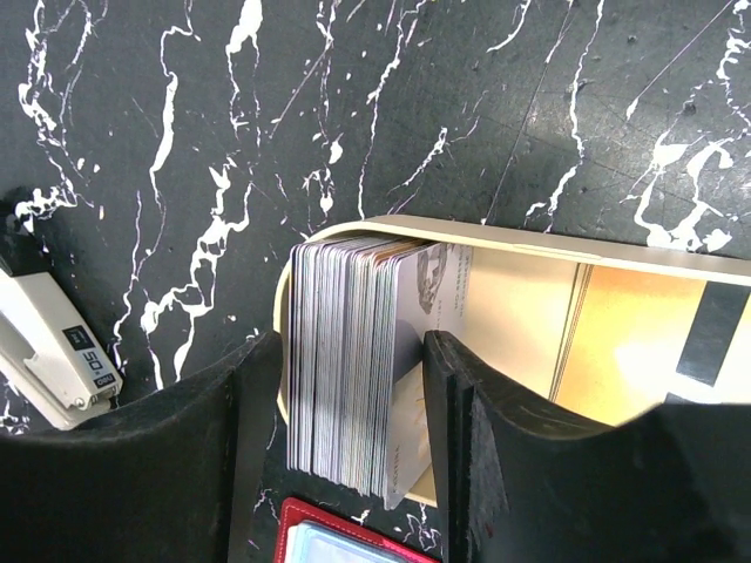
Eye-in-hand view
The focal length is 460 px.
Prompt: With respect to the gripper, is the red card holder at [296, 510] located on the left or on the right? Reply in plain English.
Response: To bring the tool in line with the red card holder at [296, 510], nudge it left.

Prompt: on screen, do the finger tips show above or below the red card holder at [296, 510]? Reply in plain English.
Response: The finger tips appear above the red card holder at [296, 510] in the image.

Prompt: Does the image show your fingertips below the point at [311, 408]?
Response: No.

